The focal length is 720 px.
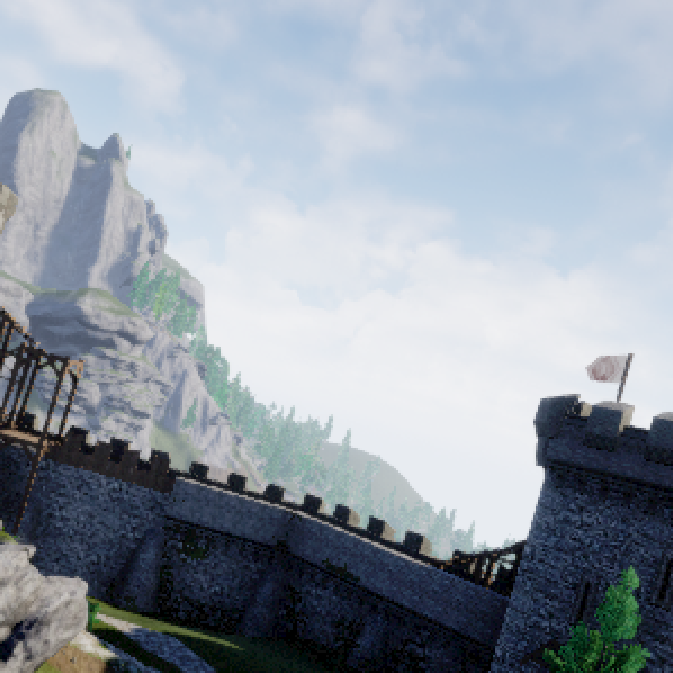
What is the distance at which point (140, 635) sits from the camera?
3351 cm

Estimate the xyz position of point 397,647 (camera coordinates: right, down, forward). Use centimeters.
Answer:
(335, 1786, 3995)

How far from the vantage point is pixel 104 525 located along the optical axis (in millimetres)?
45563

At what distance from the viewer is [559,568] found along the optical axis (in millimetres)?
32641

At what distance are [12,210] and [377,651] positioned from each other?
133 feet

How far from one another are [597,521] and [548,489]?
2598 millimetres

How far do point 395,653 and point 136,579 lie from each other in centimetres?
1692

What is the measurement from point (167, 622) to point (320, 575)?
32.5 feet

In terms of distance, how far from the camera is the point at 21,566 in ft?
64.6

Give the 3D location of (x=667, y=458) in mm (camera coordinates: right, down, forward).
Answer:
(13490, 5221, 30688)

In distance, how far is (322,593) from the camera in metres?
43.9

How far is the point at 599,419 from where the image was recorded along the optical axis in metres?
32.6

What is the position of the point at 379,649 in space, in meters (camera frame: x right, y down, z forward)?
(2.33, 17.98, 39.84)

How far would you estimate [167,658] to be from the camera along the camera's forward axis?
31.5 meters

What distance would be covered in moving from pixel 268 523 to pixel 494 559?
14603mm

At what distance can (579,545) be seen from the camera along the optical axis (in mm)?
32442

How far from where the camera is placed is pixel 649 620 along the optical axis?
29941 mm
